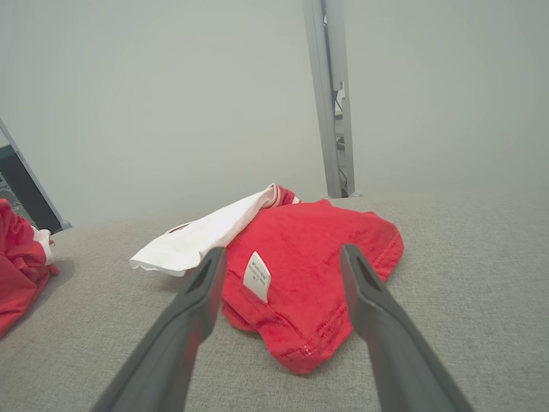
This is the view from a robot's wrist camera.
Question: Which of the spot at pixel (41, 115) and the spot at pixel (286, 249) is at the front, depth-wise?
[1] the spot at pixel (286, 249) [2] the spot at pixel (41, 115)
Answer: 1

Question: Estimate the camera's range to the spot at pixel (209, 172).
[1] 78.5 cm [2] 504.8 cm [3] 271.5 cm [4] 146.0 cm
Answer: 1

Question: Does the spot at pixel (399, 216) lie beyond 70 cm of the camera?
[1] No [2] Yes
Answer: 1

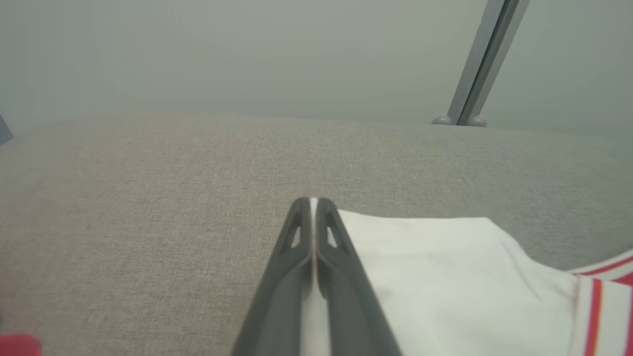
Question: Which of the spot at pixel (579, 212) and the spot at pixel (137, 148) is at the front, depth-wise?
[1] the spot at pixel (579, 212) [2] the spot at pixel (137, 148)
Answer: 1

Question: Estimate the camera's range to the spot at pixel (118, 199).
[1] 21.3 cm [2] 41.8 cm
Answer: 1

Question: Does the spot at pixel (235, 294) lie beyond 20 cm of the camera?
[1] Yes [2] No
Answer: 2

